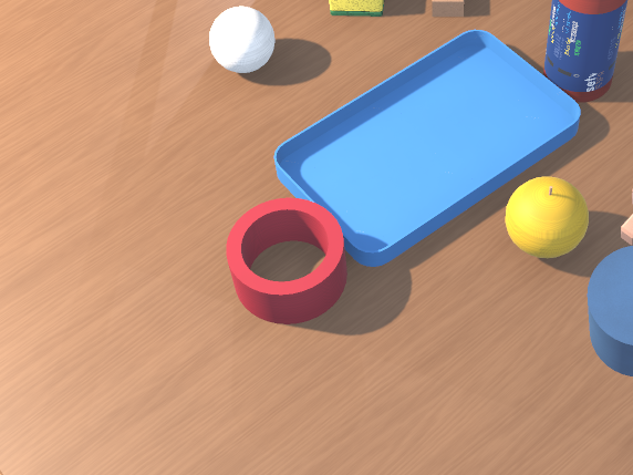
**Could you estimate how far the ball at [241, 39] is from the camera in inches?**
42.2 inches

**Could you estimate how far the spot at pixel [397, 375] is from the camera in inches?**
35.6 inches

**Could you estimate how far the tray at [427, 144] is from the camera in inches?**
41.1 inches

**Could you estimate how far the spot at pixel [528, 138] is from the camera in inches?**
40.8 inches

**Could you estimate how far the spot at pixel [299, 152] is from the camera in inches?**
41.4 inches

